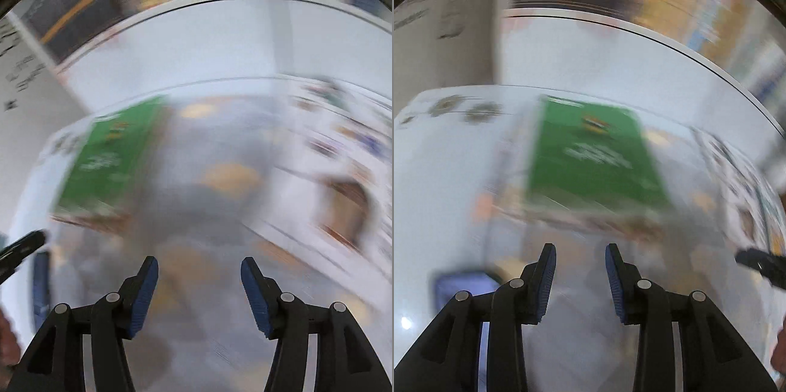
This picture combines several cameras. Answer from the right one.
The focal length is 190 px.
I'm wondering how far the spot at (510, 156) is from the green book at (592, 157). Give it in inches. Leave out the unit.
4.3

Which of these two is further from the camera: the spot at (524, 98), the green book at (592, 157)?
spot at (524, 98)

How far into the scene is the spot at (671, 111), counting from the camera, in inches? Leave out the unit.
15.0

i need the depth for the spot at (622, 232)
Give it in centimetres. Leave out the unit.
19.6

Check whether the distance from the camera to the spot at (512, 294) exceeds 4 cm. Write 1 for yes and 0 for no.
1

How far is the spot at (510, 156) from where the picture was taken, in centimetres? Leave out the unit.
22.5

